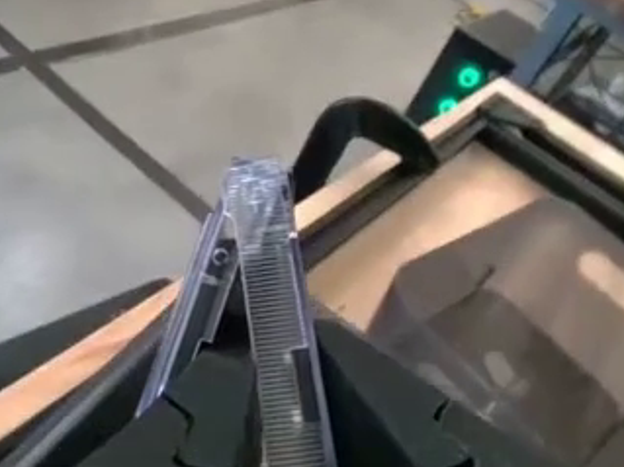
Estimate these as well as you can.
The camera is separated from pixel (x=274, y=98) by 8.0 ft.
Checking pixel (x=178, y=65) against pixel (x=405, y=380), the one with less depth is pixel (x=405, y=380).
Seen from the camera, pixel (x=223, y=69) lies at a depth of 8.0 ft.
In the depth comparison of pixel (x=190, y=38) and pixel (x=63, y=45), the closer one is pixel (x=63, y=45).
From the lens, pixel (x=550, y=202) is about 1.4 ft away.
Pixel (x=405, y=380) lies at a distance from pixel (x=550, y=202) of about 1.2 ft.
